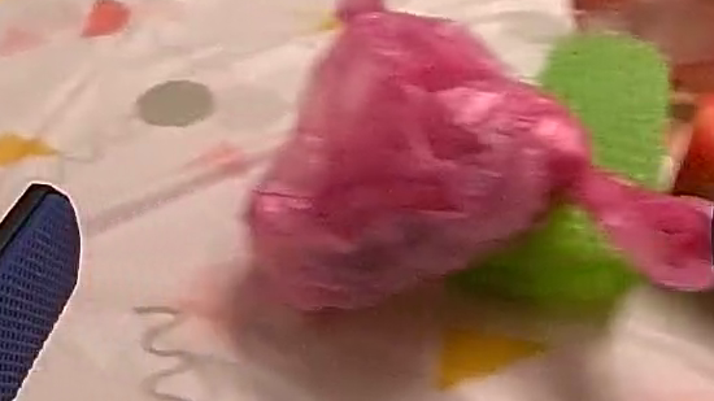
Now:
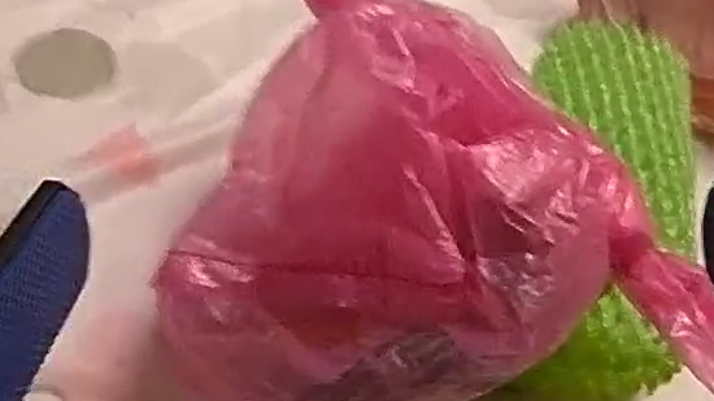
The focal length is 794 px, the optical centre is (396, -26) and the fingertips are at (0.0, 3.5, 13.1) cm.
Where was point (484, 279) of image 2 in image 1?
[448, 172]
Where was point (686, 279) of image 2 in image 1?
[622, 190]
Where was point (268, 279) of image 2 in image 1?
[317, 202]
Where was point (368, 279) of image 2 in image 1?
[378, 187]
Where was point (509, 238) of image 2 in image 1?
[463, 145]
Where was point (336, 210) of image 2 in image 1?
[359, 149]
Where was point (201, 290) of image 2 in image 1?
[273, 216]
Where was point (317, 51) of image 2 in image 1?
[343, 49]
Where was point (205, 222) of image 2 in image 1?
[275, 174]
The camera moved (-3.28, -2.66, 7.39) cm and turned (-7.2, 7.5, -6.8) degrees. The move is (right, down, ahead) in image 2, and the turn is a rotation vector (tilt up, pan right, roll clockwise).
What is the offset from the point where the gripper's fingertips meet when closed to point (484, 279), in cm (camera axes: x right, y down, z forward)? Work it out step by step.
Same point in image 1: (448, 172)
Lens distortion: noticeable, but triangulation still works here
With the camera's turn undone = (448, 172) rotated by (7.2, -7.5, 6.8) degrees = (327, 68)
Parallax in y = 68 − 279 = -211 px
Pixels from centre = 68 − (-26) = 94 px
Depth = (focal length × move down − pixels from centre × move ahead) / parallax = (794 × (-2.66) − 94 × 7.39) / (-211) = (-2112.04 − 694.66) / (-211) = -2806.7 / (-211) = 13.3 cm
Right of the camera ≈ 1.6 cm
Down from the camera ≈ 5.4 cm
Offset = (right, down, depth) − fingertips = (1.6, 5.4, 13.3) − (0.0, 3.5, 13.1) = (1.6, 1.9, 0.2) cm
Is that point where the fingertips would close? no
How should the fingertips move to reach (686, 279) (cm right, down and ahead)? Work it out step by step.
Same point in image 1: (622, 190)
Lens distortion: too large to triangulate
Depth ≈ 14.8 cm
Right of the camera ≈ 6.0 cm
Down from the camera ≈ 6.3 cm
Offset = (right, down, depth) − fingertips = (6.0, 6.3, 14.8) − (0.0, 3.5, 13.1) = (6.0, 2.8, 1.7) cm
Is that point where the fingertips would close? no
